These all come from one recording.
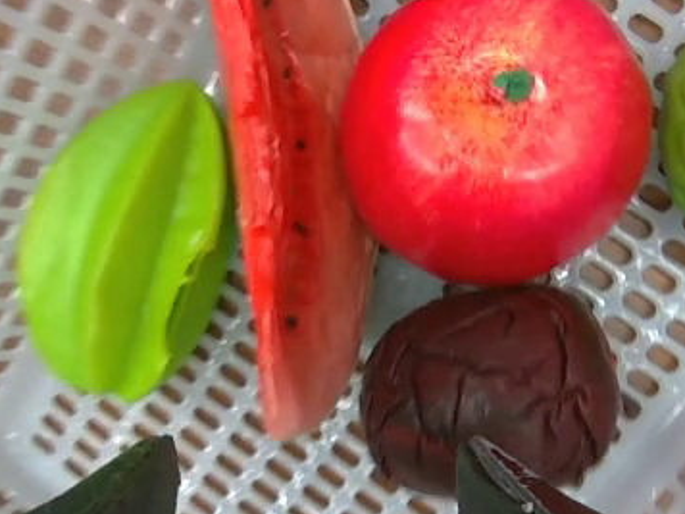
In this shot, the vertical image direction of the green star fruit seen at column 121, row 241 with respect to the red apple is down.
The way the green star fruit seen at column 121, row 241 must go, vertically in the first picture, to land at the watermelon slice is up.
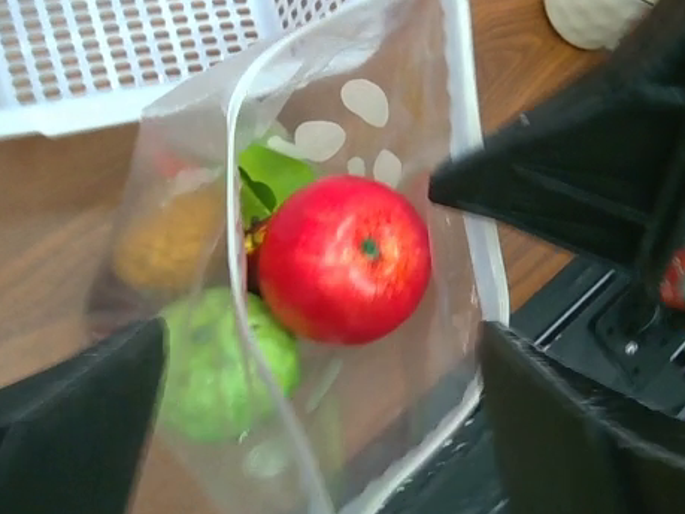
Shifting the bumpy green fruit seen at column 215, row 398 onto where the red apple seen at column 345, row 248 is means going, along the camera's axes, 5.6 cm right, 6.4 cm up and 1.2 cm back.
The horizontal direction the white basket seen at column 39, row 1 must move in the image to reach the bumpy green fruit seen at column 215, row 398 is right.
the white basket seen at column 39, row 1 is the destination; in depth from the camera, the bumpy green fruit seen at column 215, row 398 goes farther
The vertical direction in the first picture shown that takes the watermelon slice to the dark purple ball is down.
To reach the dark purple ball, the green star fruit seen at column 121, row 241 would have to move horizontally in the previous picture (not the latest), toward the right.
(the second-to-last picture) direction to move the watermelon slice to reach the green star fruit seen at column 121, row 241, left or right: left
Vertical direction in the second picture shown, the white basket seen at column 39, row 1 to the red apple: down.
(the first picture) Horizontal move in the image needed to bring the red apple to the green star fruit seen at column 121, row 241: left.
